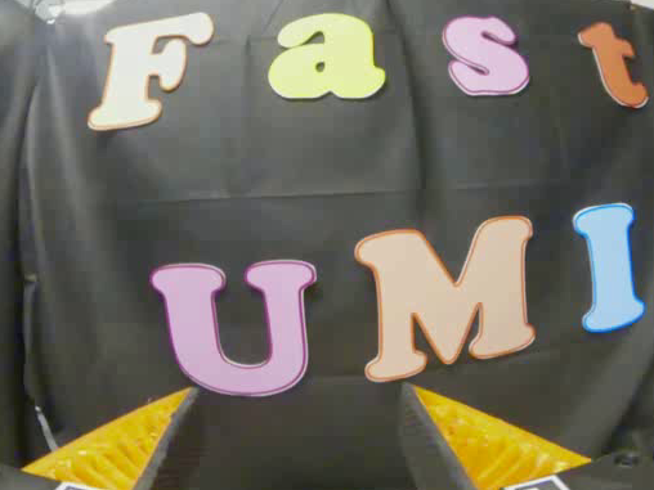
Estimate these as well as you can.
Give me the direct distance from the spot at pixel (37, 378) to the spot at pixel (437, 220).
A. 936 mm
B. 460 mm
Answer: A.
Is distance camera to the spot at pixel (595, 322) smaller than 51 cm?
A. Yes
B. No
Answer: B.
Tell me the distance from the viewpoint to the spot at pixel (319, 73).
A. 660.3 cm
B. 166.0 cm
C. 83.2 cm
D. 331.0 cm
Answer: C.
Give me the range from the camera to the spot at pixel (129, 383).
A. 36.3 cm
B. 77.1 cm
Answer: B.
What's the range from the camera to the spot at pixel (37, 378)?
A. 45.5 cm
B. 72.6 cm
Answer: B.
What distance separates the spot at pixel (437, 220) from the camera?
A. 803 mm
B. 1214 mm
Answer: A.
